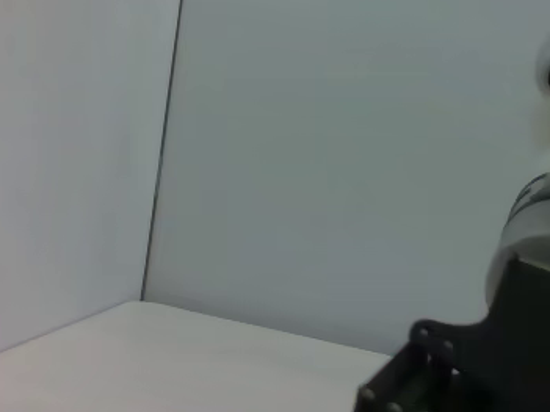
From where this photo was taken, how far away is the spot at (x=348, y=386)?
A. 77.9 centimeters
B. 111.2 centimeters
A.
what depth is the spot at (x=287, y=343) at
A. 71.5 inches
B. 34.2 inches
B.
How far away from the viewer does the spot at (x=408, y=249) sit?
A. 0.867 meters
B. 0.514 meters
A.
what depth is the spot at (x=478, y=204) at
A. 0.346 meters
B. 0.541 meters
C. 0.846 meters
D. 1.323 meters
C.
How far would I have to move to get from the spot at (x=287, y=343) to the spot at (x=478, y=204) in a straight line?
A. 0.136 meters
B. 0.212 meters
B.
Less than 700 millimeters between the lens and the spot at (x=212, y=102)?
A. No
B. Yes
A.
